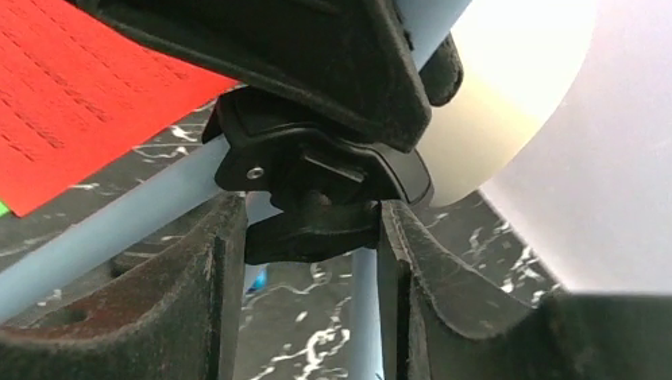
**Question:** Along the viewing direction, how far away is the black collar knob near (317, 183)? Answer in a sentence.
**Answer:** The camera's distance to the black collar knob near (317, 183) comes out to 14.2 cm.

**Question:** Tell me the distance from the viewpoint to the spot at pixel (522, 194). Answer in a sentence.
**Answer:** Along the camera's viewing axis, the spot at pixel (522, 194) is 64.5 cm out.

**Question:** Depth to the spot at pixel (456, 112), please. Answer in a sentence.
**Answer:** From the lens, the spot at pixel (456, 112) is about 42.4 cm away.

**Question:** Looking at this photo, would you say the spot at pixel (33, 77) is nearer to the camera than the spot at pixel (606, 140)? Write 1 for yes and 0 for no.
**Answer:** 1

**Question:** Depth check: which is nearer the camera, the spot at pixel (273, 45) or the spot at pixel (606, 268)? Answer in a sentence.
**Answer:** Out of the spot at pixel (273, 45) and the spot at pixel (606, 268), closest to the camera is the spot at pixel (273, 45).

